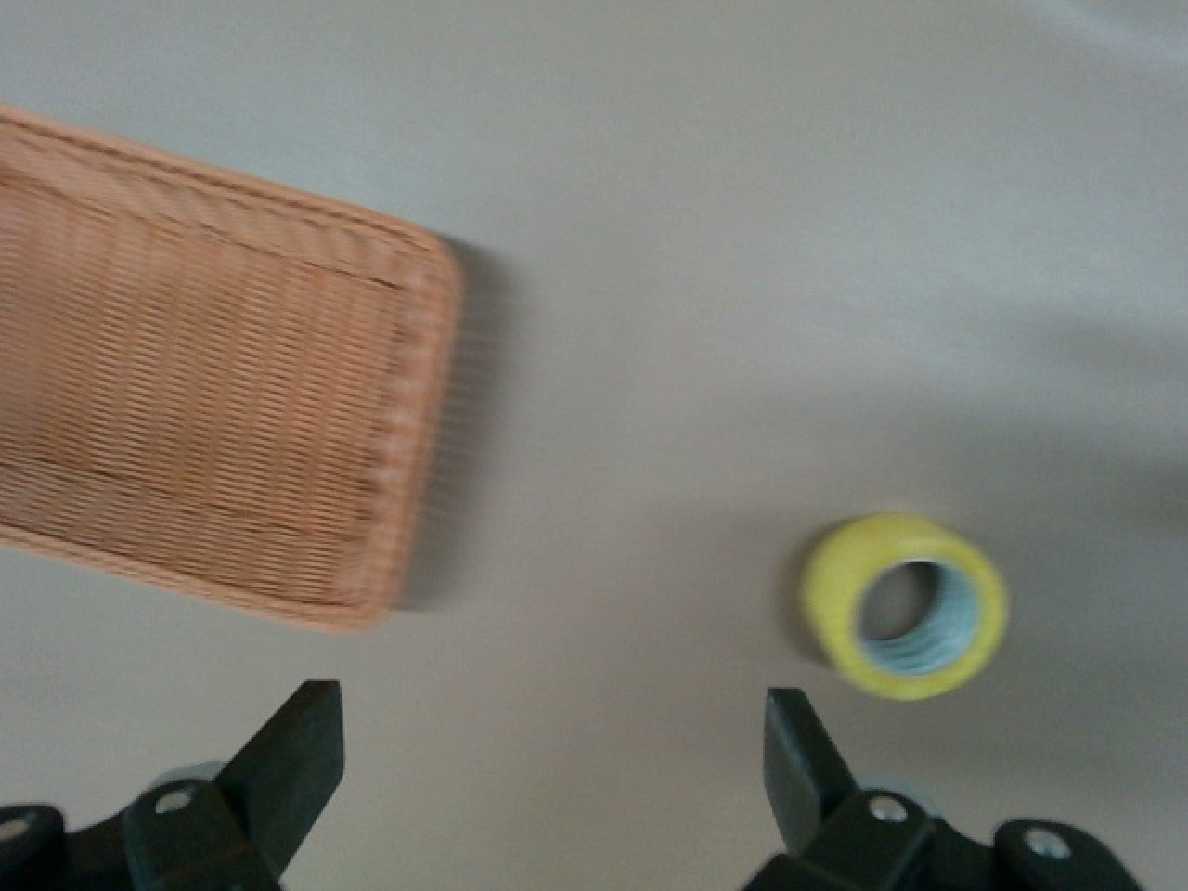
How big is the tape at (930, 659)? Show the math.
Real size ≈ 12.3 cm
Edge pixels: (832, 534), (972, 674)
Size in the image = sqrt((972 - 832)^2 + (674 - 534)^2) = 198 px
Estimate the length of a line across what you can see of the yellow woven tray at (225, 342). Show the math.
Real size ≈ 24.6 cm
Edge pixels: (135, 578), (247, 176)
Size in the image = sqrt((247 - 135)^2 + (578 - 176)^2) = 417 px
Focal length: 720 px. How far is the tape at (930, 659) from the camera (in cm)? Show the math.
Depth = focal length * real size / size in the image = 720 * 12.3 / 198 = 44.7 cm
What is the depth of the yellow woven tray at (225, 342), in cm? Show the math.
Depth = focal length * real size / size in the image = 720 * 24.6 / 417 = 42.5 cm
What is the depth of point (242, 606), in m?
0.43
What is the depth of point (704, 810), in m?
0.52
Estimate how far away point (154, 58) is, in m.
0.43
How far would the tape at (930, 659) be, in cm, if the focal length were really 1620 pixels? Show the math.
Depth = focal length * real size / size in the image = 1620 * 12.3 / 198 = 100.6 cm
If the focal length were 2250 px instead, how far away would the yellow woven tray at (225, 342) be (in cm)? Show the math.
Depth = focal length * real size / size in the image = 2250 * 24.6 / 417 = 132.7 cm
